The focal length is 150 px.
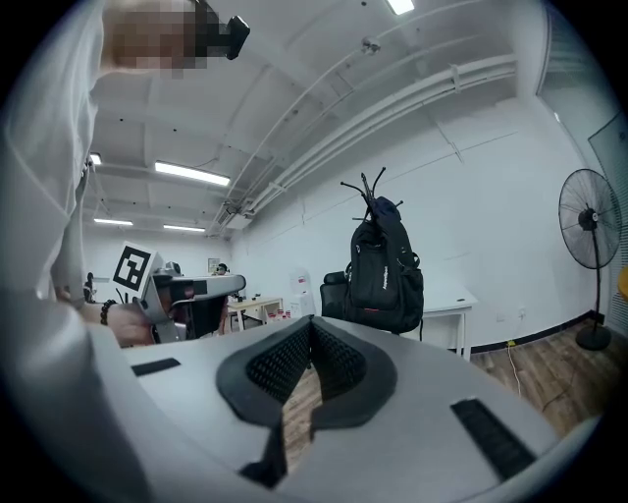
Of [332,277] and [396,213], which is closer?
[396,213]

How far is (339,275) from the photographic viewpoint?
6.562ft

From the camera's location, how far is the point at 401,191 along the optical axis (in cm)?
156.9

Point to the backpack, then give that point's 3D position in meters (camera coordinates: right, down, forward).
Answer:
[385,275], at (0.294, 0.114, 0.578)

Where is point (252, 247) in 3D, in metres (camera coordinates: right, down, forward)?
(-1.786, -0.031, 4.107)

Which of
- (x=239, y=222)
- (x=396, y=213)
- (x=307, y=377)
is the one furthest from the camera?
(x=239, y=222)

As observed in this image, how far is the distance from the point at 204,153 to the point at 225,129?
701 millimetres

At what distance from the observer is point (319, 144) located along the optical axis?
1.70m

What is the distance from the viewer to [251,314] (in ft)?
13.39

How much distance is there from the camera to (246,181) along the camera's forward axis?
129.93 inches

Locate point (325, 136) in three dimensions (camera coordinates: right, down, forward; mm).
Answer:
(195, -2007, 2288)

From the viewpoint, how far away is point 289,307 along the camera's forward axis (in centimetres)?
237.8

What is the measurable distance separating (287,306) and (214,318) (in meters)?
2.59

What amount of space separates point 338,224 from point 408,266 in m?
1.69

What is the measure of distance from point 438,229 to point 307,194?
215.4 centimetres

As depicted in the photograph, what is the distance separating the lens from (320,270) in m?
2.37

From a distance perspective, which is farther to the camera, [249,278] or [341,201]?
[249,278]

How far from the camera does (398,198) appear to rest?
5.239 ft
